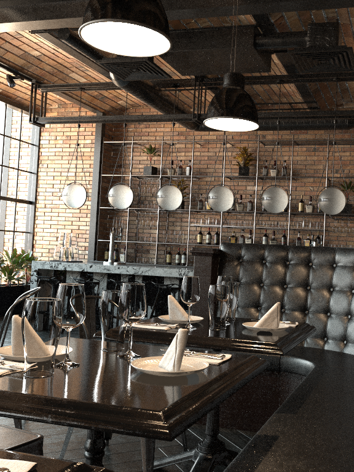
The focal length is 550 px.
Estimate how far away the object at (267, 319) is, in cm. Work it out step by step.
Edge pixels: (242, 324), (280, 303)
Physical size ≈ 21.3 cm
Size in the image = √((280 - 242)² + (324 - 303)²) = 43 px
Distance = focal length × physical size / size in the image = 550 × 21.3 / 43 = 272.4 cm
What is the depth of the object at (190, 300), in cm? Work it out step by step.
Edge pixels: (188, 275), (190, 328)
Physical size ≈ 25.2 cm
Size in the image = √((190 - 188)² + (328 - 275)²) = 53 px
Distance = focal length × physical size / size in the image = 550 × 25.2 / 53 = 261.5 cm
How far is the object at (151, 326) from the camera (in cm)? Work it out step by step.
Edge pixels: (131, 324), (176, 327)
Physical size ≈ 21.1 cm
Size in the image = √((176 - 131)² + (327 - 324)²) = 45 px
Distance = focal length × physical size / size in the image = 550 × 21.1 / 45 = 257.9 cm
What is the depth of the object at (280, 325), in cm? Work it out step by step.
Edge pixels: (253, 325), (298, 324)
Physical size ≈ 23.6 cm
Size in the image = √((298 - 253)² + (325 - 324)²) = 45 px
Distance = focal length × physical size / size in the image = 550 × 23.6 / 45 = 288.4 cm
